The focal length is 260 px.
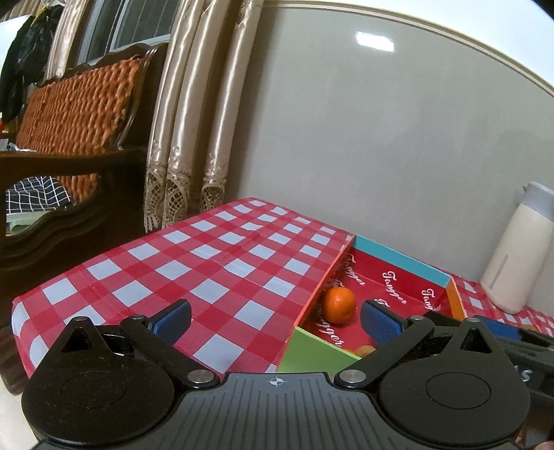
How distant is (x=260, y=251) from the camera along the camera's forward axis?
37.0 cm

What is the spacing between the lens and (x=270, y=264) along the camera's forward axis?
343 millimetres

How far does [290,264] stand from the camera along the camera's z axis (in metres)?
0.353

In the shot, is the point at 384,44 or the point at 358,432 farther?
the point at 384,44

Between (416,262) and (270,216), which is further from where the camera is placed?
(270,216)

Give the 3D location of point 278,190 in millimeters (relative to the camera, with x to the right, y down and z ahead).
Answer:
(5, -117, 622)

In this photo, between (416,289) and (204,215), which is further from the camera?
(204,215)

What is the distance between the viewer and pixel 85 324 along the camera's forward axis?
75 mm

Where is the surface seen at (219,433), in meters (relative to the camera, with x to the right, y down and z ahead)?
(-0.012, 0.040, 0.041)

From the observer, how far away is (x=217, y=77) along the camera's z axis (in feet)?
1.640

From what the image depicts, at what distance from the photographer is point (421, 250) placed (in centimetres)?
52.0

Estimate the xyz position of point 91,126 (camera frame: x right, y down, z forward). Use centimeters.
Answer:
(-55.9, -34.0, 57.9)

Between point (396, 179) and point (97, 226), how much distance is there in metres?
0.722

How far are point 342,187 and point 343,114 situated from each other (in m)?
0.166

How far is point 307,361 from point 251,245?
0.768ft

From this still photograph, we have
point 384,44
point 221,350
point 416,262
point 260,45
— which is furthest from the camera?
point 260,45

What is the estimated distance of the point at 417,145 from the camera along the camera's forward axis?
0.463 m

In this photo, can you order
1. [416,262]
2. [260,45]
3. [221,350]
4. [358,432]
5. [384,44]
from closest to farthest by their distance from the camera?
[358,432] < [221,350] < [416,262] < [384,44] < [260,45]

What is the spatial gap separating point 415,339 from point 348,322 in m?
0.198

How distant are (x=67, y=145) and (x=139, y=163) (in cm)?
40.2

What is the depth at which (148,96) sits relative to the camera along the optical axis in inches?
21.63

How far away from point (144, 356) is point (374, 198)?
0.546 meters

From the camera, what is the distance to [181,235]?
354 millimetres
